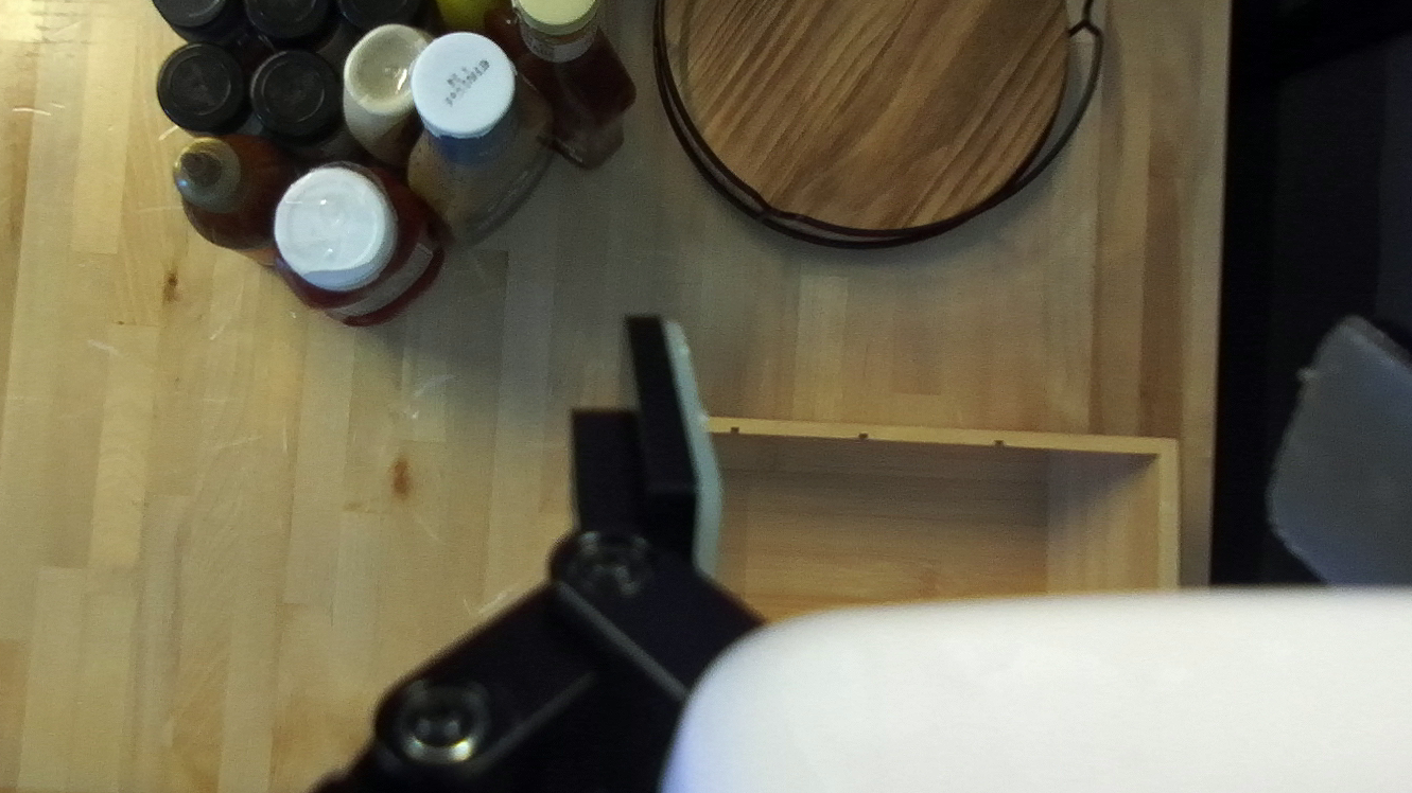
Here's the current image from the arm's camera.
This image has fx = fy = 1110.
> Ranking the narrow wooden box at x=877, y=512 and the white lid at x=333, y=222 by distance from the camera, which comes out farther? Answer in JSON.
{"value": "narrow wooden box"}
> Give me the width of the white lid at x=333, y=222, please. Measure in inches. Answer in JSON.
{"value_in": 2.2}
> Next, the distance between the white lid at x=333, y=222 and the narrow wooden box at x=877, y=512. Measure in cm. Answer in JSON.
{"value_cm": 34.6}
